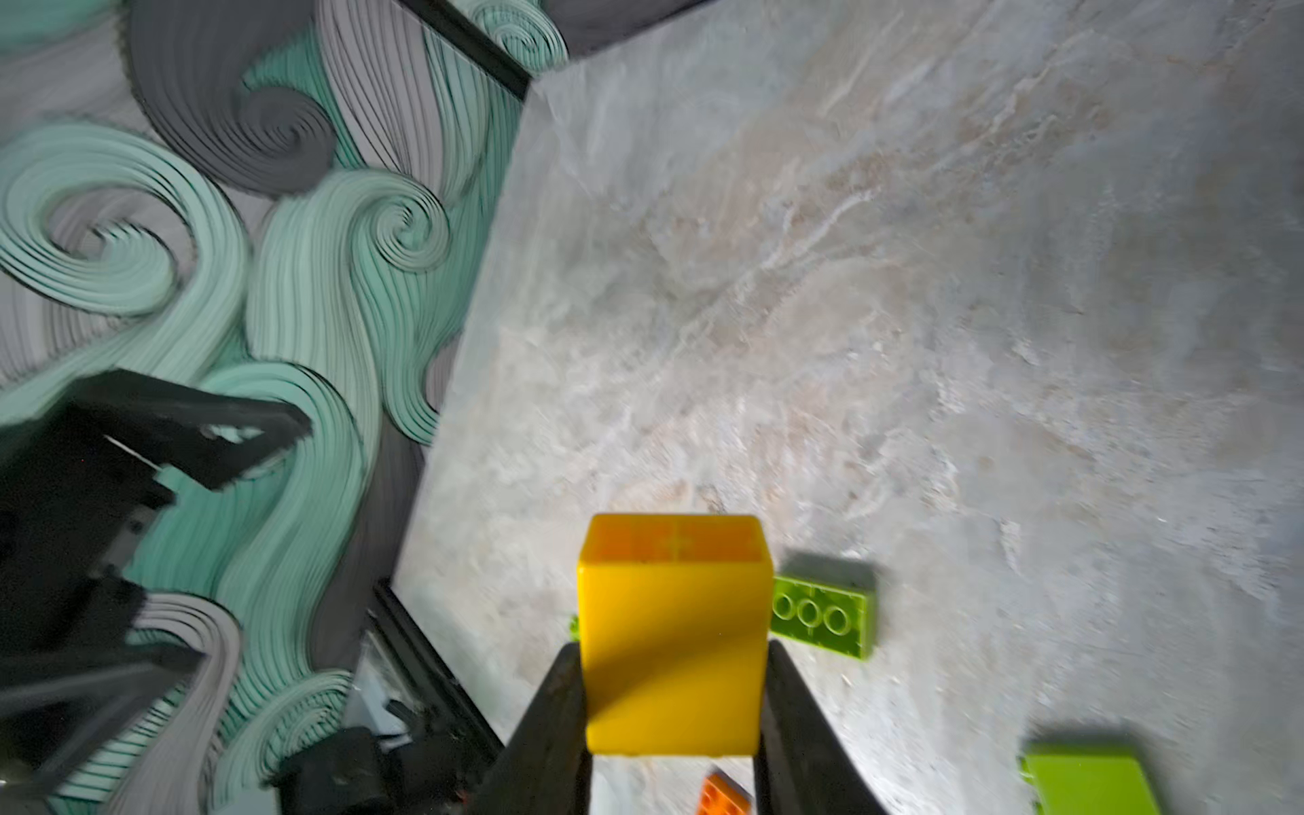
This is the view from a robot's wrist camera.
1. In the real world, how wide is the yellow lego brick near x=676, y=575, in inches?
1.3 inches
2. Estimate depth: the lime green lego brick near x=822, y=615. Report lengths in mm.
262 millimetres
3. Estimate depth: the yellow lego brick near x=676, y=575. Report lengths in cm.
7.5 centimetres
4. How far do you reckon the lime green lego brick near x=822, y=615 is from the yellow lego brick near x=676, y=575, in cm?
22.4 centimetres
